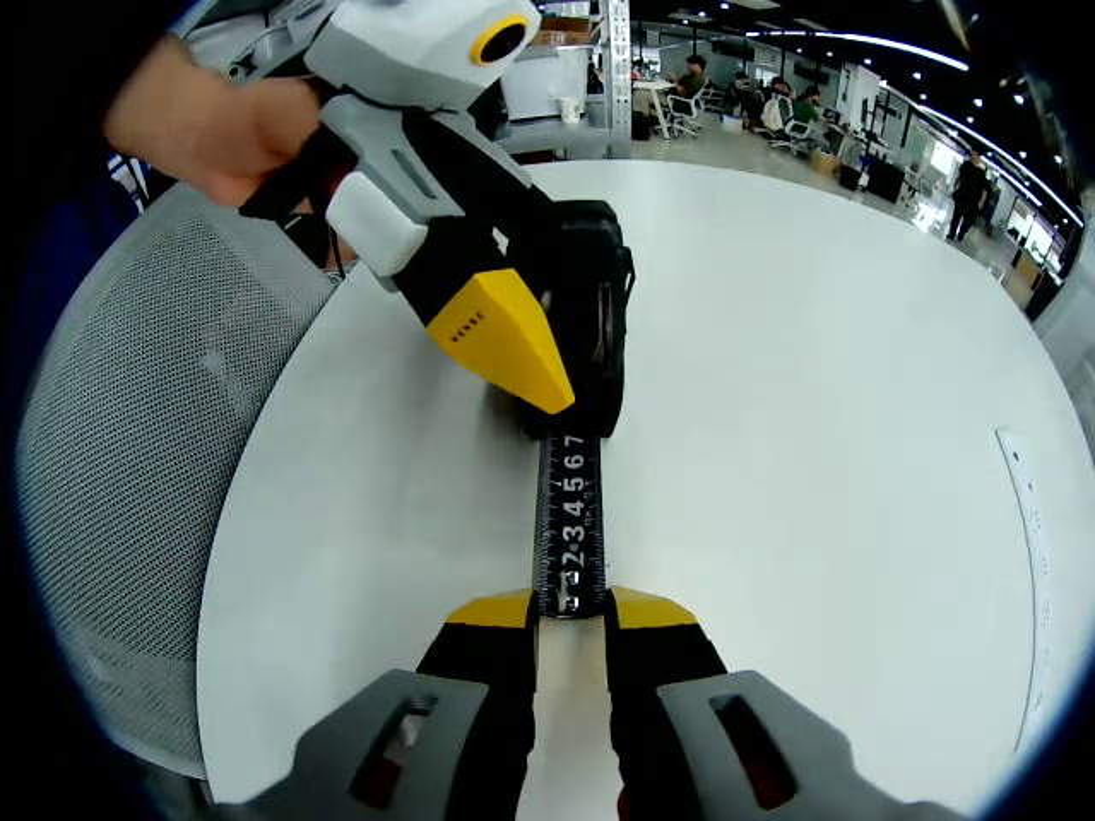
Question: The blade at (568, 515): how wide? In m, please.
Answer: That'd be about 0.022m.

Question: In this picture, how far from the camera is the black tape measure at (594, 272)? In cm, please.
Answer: Roughly 11.9cm.

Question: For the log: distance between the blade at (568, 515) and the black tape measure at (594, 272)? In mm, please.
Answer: Straight line: 85mm.

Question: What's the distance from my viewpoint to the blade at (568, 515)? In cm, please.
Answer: About 12.3cm from the camera.

